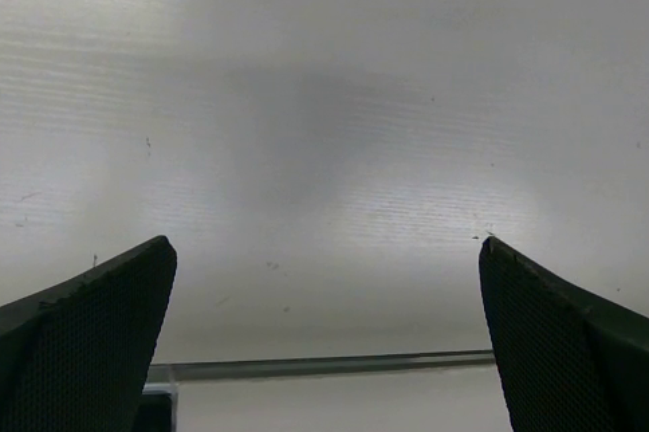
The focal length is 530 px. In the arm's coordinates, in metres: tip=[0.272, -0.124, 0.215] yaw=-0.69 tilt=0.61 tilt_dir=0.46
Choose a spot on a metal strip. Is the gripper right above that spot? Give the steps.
Metal strip: at (318, 365)
Spot straight below the gripper: (249, 109)
Offset right in the image ≈ 0.045 m
Offset up in the image ≈ -0.210 m
Image right, in the arm's axes = (cos(yaw), sin(yaw)) = (cos(-0.69), sin(-0.69)) = (0.771, -0.637)
Image up, in the arm's axes = (-sin(yaw), cos(yaw)) = (0.637, 0.771)
Move = offset right · image right + offset up · image up = 0.045 · (0.771, -0.637) + (-0.210) · (0.637, 0.771) = (-0.099, -0.191) m
New position = tip + move = (0.272, -0.124) + (-0.099, -0.191) = (0.173, -0.315) m
Distance to move = √((-0.099)² + (-0.191)²) = 0.215 m
Lined up (within 0.02 m)? 0.215 ≥ 0.02, so no
